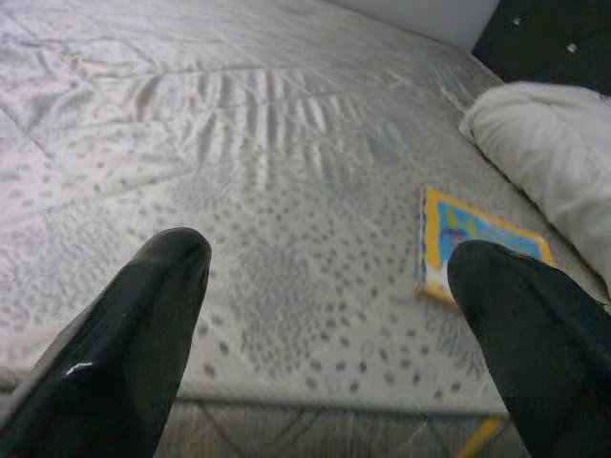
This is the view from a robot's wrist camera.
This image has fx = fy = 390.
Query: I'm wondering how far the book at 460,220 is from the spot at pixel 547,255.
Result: My estimate is 11 centimetres.
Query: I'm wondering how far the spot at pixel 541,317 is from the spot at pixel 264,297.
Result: My estimate is 24 centimetres.
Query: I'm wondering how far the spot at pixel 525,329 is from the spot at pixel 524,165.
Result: My estimate is 62 centimetres.
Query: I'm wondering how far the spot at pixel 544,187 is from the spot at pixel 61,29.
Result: My estimate is 71 centimetres.
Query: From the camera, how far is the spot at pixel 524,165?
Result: It's roughly 61 centimetres from the lens.
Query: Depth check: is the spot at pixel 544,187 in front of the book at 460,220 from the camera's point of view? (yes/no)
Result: no
